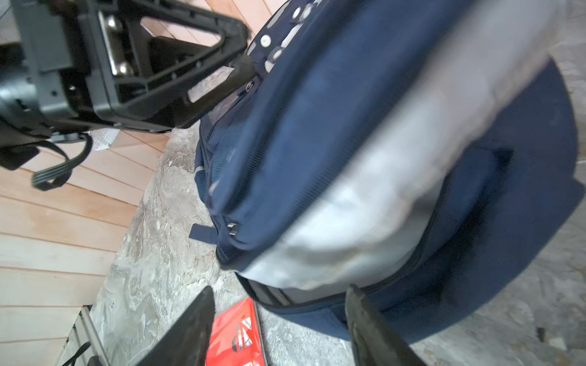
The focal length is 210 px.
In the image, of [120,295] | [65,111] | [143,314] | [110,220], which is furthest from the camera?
[110,220]

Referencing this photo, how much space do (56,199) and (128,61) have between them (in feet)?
2.165

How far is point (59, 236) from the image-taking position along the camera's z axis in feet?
1.762

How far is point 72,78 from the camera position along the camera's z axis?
0.338 ft

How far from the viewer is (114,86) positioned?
0.345 feet

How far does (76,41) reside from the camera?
103 millimetres

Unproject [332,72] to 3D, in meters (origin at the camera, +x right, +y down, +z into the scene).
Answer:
(0.024, -0.044, 0.091)

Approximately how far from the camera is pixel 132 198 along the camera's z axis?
65.7 cm

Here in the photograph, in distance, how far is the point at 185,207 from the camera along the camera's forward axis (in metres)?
0.437

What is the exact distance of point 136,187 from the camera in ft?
2.186

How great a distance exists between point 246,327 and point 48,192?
0.636 m

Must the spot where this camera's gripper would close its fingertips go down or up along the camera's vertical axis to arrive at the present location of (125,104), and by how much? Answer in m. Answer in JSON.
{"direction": "up", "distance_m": 0.087}

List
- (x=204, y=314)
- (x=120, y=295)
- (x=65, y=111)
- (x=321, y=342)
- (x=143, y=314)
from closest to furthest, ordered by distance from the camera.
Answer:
(x=204, y=314), (x=65, y=111), (x=321, y=342), (x=143, y=314), (x=120, y=295)

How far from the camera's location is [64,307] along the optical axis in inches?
21.34

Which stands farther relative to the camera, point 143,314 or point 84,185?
point 84,185

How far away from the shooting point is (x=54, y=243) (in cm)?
53.0

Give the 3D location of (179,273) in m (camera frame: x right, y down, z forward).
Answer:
(-0.172, 0.153, 0.357)

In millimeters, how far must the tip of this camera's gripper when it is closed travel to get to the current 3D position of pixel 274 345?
162

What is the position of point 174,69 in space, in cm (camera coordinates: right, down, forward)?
(-5.7, -5.7, 11.3)

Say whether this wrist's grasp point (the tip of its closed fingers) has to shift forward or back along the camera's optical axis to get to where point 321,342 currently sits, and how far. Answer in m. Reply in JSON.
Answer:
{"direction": "forward", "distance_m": 0.093}

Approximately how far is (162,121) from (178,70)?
50mm

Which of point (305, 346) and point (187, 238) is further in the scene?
point (187, 238)

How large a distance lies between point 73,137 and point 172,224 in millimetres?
326

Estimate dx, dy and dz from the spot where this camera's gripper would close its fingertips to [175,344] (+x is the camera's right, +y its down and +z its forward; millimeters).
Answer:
(-30, -3, -32)

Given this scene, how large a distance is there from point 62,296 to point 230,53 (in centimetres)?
77.6

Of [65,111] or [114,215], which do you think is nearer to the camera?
[65,111]

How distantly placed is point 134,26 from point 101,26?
1.6 cm
